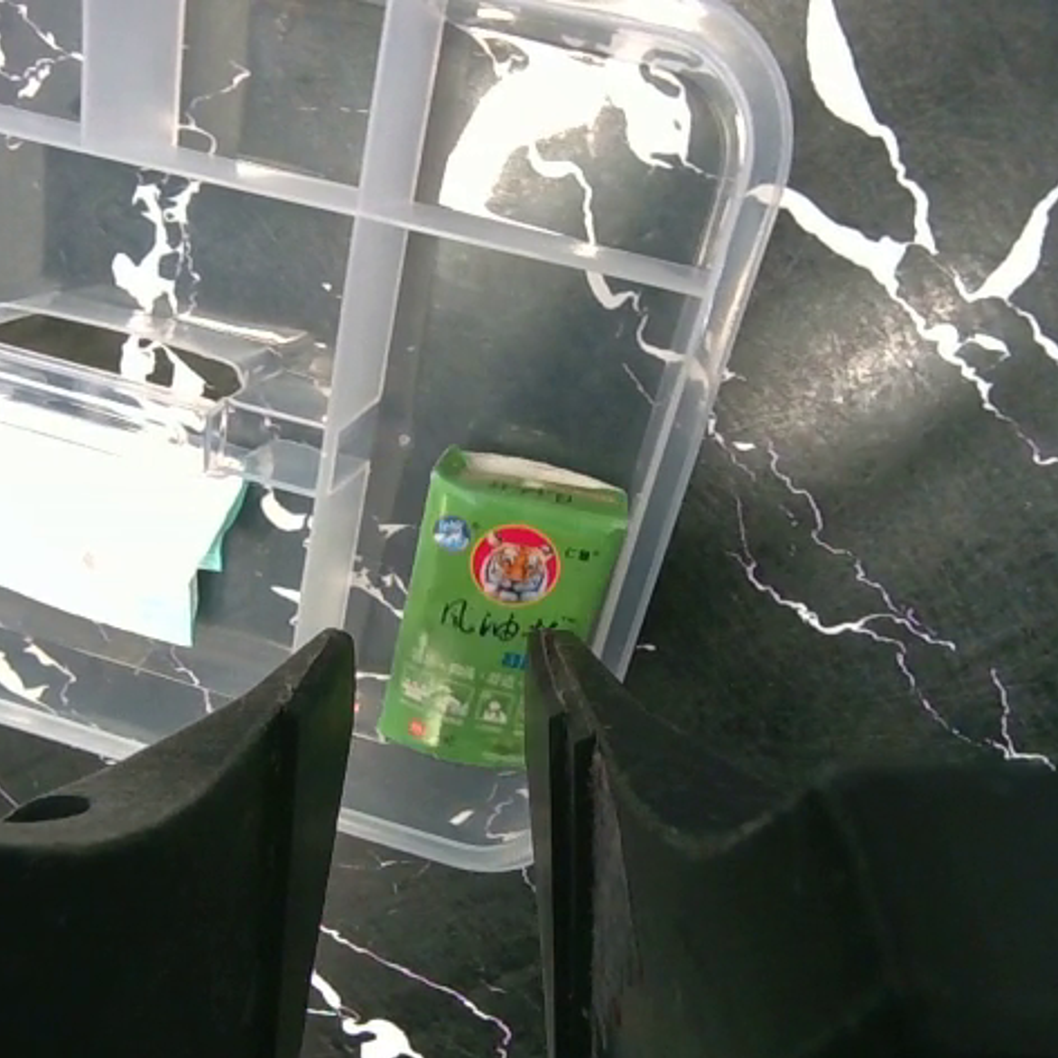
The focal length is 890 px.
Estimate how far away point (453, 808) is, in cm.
20.4
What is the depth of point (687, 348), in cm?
15.5
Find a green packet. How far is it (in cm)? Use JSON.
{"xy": [521, 539], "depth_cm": 15.0}
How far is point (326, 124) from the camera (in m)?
0.15
